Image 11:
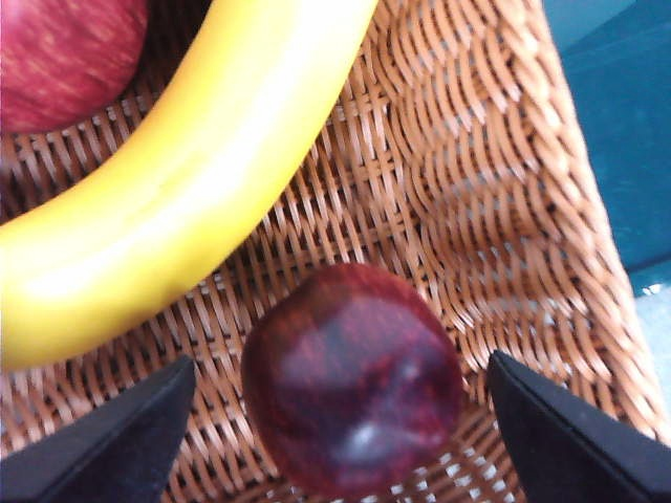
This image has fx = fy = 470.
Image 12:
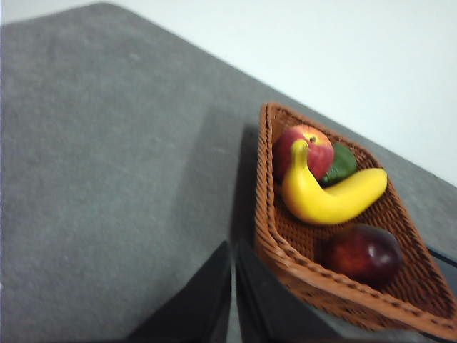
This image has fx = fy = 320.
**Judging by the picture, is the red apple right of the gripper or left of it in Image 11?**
left

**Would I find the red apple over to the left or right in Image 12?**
right

